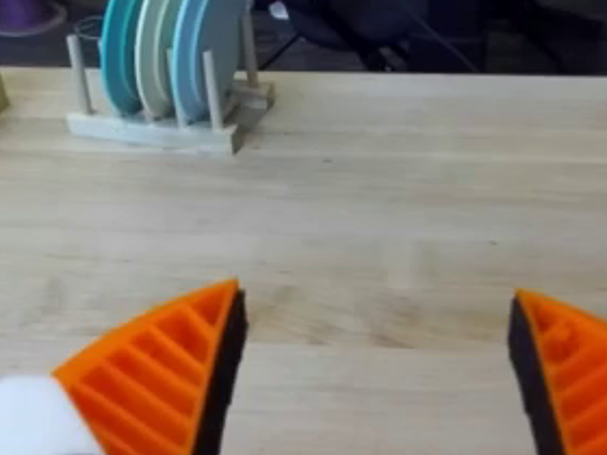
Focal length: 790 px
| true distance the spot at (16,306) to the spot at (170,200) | 4.3in |
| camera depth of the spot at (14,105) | 23.1in |
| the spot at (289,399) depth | 14.1in |
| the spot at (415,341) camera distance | 15.0in |
